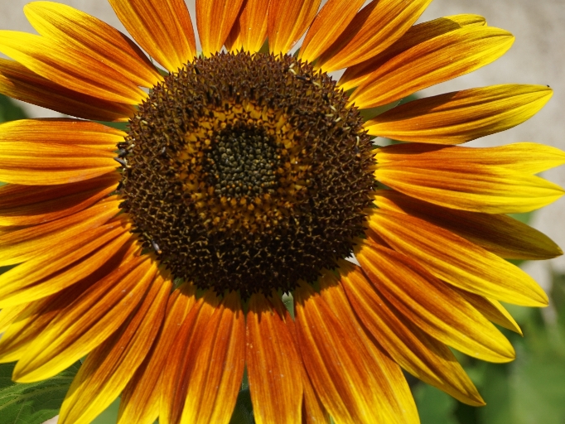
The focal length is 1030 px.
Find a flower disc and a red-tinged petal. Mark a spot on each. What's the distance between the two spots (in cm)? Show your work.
Flower disc: at (248, 171), depth ~ 25.3 cm
Red-tinged petal: at (28, 161), depth ~ 25.0 cm
Difference in the image plane ~ 5.4 cm
Depth difference = 25.3 - 25.0 = 0.3 cm
Total distance = sqrt(difference in the image plane**2 + depth difference**2) = sqrt(5.4**2 + 0.3**2) = 5.4 cm
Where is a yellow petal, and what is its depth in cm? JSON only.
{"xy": [461, 113], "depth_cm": 24.8}
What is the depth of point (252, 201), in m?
0.252
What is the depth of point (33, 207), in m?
0.255
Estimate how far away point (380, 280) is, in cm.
25.4
